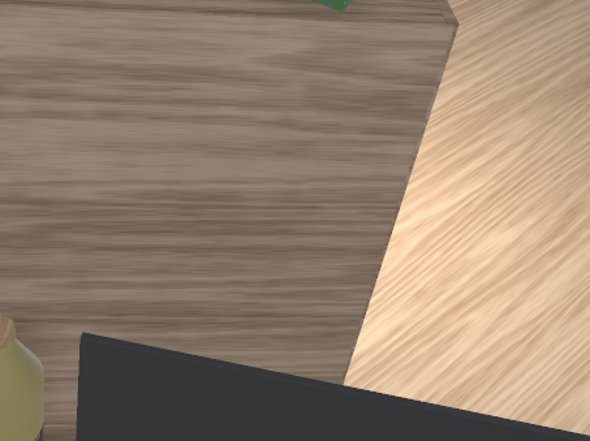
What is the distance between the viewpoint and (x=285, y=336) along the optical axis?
1201mm

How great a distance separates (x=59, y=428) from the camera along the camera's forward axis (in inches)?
49.33

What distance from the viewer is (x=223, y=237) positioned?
107.0cm

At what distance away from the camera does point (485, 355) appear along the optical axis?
1529 mm

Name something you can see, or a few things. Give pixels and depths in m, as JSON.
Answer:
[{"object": "bottle", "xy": [3, 427], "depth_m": 1.066}]

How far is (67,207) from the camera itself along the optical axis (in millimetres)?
1005

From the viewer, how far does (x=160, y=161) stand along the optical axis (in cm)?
98.4
